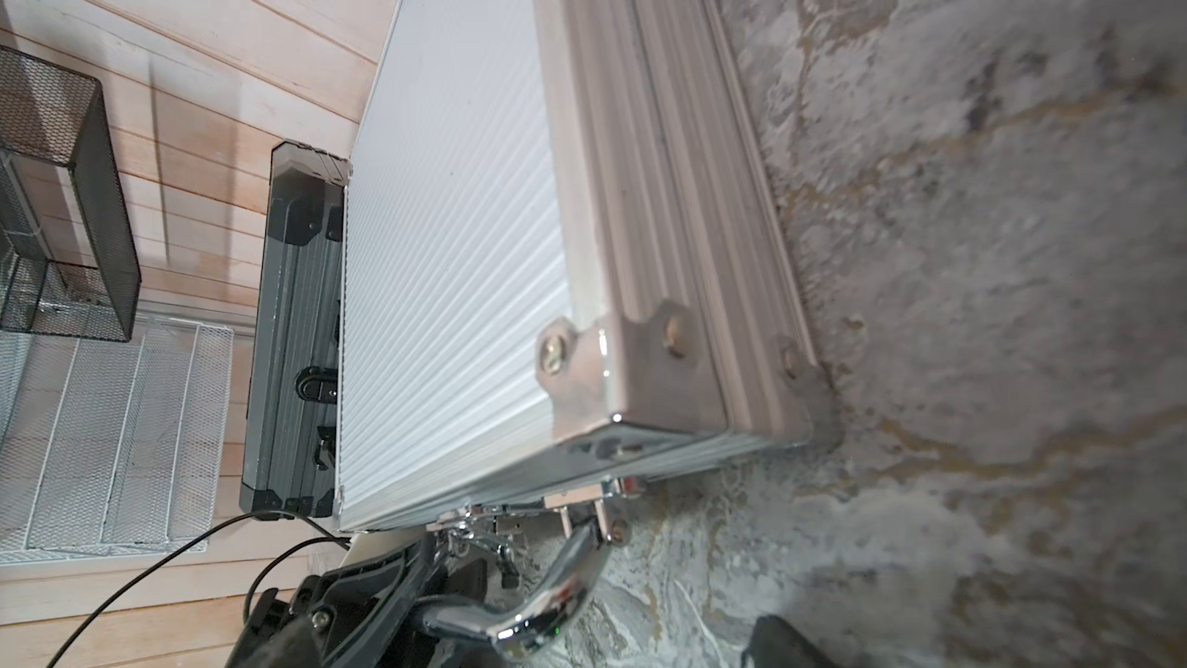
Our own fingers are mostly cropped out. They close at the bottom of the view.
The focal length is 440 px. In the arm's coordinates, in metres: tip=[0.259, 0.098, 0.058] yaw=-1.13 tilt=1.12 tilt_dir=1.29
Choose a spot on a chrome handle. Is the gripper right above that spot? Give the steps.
Chrome handle: at (535, 603)
Going straight down, the gripper lands at: (693, 609)
Error right in the picture ~ -0.017 m
Error up in the picture ~ 0.004 m
Picture right, in the arm's axes = (cos(yaw), sin(yaw)) = (cos(-1.13), sin(-1.13)) = (0.427, -0.904)
Picture up, in the arm's axes = (-sin(yaw), cos(yaw)) = (0.904, 0.427)
Move = error right * picture right + error up * picture up = -0.017 * (0.427, -0.904) + 0.004 * (0.904, 0.427) = (-0.004, 0.017) m
Target = tip + move = (0.259, 0.098) + (-0.004, 0.017) = (0.255, 0.115) m
Length of the move = sqrt((-0.004)**2 + 0.017**2) = 0.017 m
Lined up (within 0.02 m)? 0.017 < 0.02, so yes
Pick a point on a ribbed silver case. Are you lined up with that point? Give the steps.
Ribbed silver case: at (454, 288)
Going straight down, the gripper lands at: (693, 609)
Error right in the picture ~ -0.023 m
Error up in the picture ~ 0.080 m
Picture right, in the arm's axes = (cos(yaw), sin(yaw)) = (cos(-1.13), sin(-1.13)) = (0.427, -0.904)
Picture up, in the arm's axes = (-sin(yaw), cos(yaw)) = (0.904, 0.427)
Move = error right * picture right + error up * picture up = -0.023 * (0.427, -0.904) + 0.080 * (0.904, 0.427) = (0.062, 0.055) m
Target = tip + move = (0.259, 0.098) + (0.062, 0.055) = (0.321, 0.153) m
Length of the move = sqrt(0.062**2 + 0.055**2) = 0.083 m
Lined up (within 0.02 m)? 0.083 >= 0.02, so no
